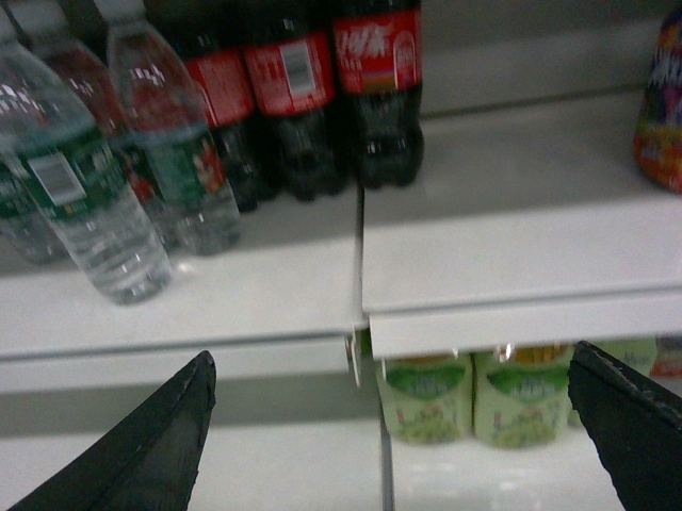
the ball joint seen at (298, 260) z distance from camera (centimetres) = No ball joint in this image
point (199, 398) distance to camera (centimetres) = 9
